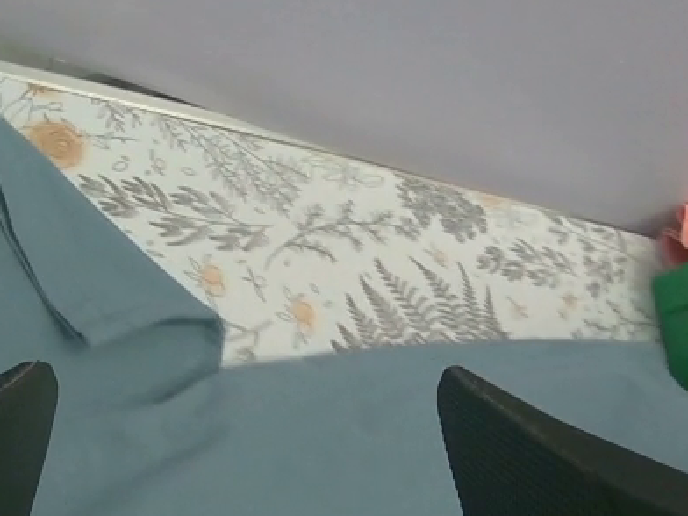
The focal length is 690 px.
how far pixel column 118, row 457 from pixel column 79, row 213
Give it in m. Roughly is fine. approx. 0.12 m
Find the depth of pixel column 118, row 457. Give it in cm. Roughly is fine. approx. 29 cm
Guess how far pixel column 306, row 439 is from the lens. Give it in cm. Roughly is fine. approx. 35 cm
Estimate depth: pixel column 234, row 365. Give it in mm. approx. 350 mm
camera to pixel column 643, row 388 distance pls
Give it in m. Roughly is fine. approx. 0.50 m
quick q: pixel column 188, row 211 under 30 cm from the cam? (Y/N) N
